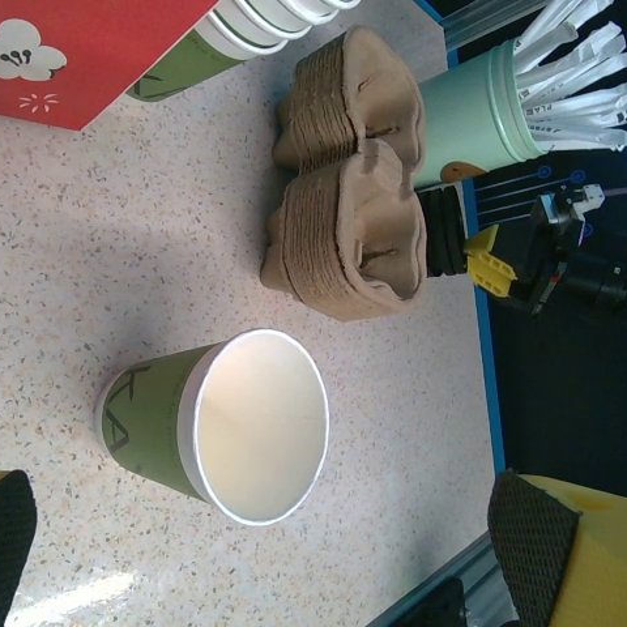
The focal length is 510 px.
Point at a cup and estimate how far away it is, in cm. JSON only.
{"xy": [178, 430], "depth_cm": 21.1}
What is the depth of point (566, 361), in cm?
68.5
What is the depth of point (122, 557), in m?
0.290
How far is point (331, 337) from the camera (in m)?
0.457
